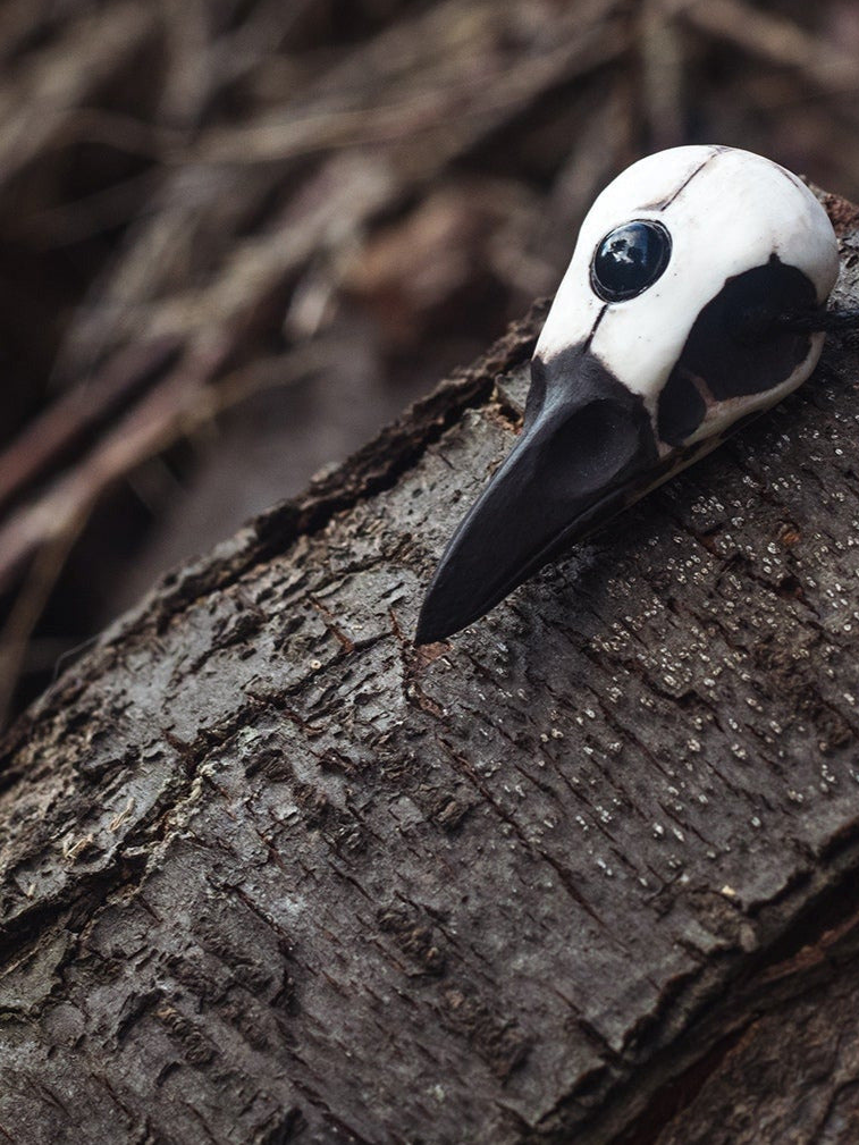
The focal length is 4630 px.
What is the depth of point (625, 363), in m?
0.431
